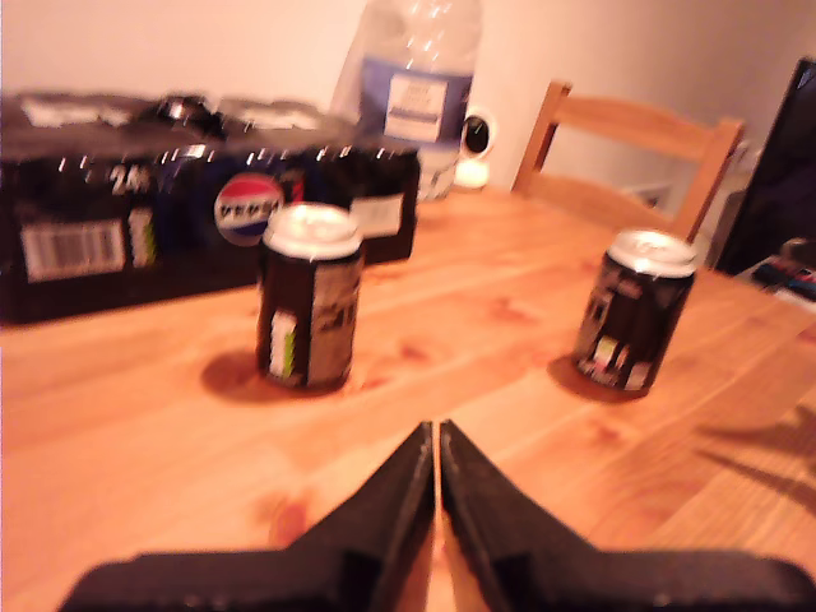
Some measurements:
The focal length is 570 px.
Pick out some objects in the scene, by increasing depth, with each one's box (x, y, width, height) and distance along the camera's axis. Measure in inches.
- black soda can: [256, 204, 106, 184], 13.4 in
- black soda can: [574, 231, 122, 160], 15.9 in
- black Pepsi multipack: [0, 93, 419, 230], 16.1 in
- large plastic water bottle: [333, 0, 149, 199], 28.9 in
- white security camera: [455, 107, 44, 83], 34.8 in
- wooden chair: [513, 82, 230, 159], 35.6 in

